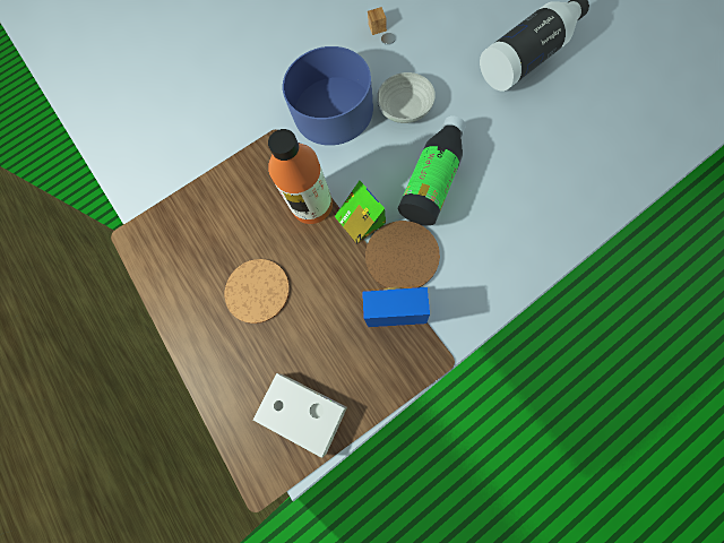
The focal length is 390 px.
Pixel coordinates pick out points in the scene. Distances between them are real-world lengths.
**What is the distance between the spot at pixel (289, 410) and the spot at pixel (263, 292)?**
153 mm.

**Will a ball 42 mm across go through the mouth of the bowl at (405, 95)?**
Yes.

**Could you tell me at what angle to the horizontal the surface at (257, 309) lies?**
0 deg.

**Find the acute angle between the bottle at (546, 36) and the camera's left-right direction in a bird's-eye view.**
39 deg.

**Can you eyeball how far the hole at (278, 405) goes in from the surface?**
10 mm.

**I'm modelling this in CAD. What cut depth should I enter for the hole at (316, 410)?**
7 mm.

